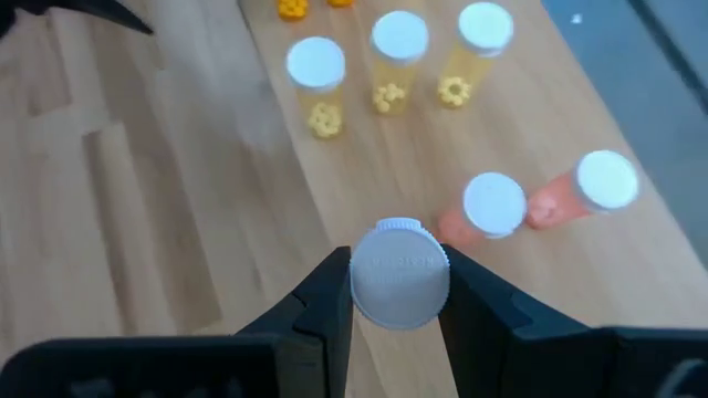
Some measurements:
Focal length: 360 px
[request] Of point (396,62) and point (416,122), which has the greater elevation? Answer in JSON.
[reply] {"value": "point (396,62)"}
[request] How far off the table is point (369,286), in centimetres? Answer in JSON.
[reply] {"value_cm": 11.5}
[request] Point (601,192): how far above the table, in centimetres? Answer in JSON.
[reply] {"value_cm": 6.5}
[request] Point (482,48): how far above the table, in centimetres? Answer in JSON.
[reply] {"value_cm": 6.0}
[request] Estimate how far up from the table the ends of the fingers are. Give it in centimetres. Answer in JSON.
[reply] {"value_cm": 9.6}
